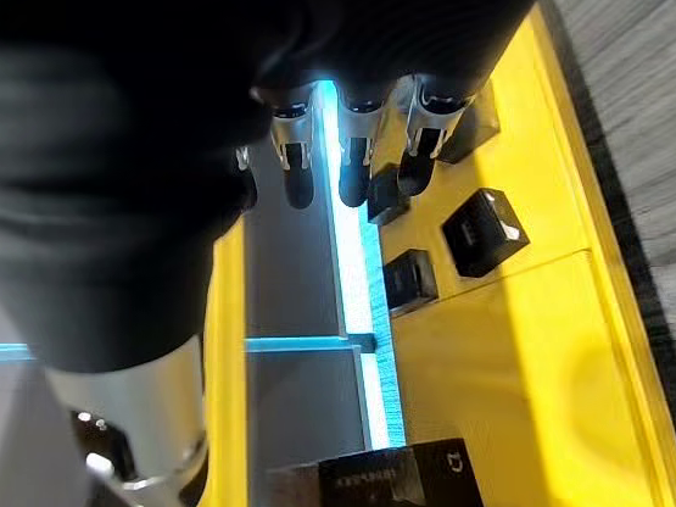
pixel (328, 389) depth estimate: 105.2 centimetres
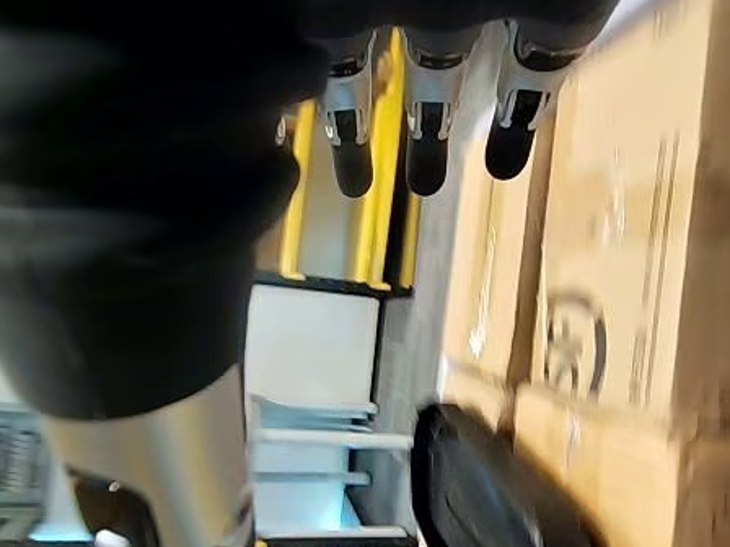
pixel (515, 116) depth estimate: 13.6 centimetres
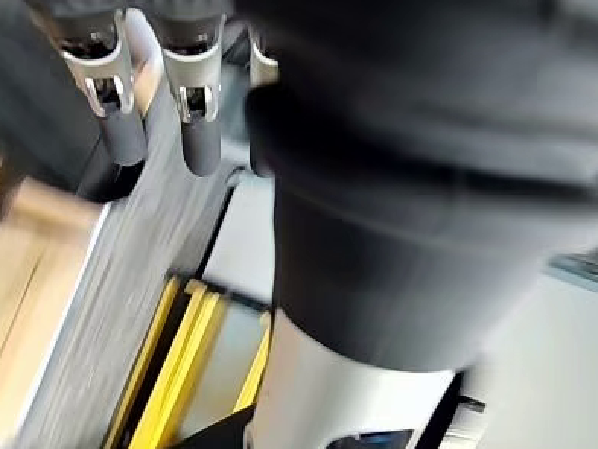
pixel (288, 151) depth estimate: 7.5 centimetres
